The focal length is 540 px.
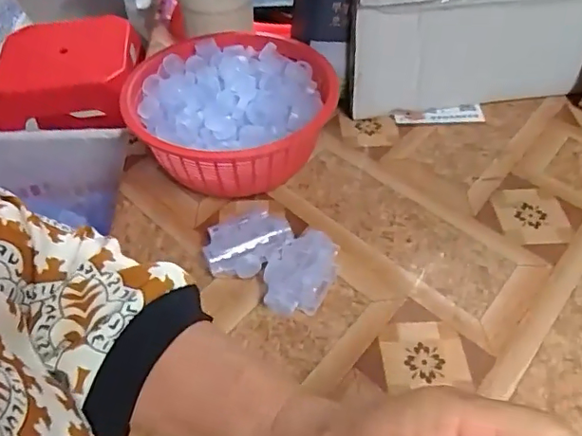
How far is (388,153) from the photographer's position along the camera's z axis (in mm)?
526

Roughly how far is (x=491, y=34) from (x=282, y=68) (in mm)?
201

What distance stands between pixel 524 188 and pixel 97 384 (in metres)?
0.386

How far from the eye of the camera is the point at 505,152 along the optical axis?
1.701ft

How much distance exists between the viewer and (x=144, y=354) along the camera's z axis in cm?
32.9

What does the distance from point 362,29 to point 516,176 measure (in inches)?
7.76

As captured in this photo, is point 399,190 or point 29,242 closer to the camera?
point 29,242

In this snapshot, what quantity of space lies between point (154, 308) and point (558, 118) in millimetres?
450

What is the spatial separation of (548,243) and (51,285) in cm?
37.4

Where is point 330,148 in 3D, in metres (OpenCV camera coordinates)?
(0.039, -0.068, 0.529)

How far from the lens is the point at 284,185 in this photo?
49.5cm

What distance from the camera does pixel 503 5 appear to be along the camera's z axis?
48.9 cm

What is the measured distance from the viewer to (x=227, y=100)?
0.487 m

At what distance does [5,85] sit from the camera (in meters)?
1.101

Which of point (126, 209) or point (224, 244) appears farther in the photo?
point (126, 209)

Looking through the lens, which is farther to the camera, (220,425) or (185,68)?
(185,68)

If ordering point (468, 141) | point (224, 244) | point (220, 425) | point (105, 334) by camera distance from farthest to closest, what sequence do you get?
1. point (468, 141)
2. point (224, 244)
3. point (105, 334)
4. point (220, 425)

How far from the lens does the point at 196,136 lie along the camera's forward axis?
1.528 feet

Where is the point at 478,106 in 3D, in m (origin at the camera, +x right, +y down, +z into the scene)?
(0.198, -0.117, 0.568)

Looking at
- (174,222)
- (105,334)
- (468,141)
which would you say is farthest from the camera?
(468,141)

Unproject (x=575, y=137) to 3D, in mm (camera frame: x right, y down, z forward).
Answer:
(279, -79, 530)

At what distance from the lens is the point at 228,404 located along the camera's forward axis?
0.869 feet

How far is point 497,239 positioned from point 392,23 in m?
0.219
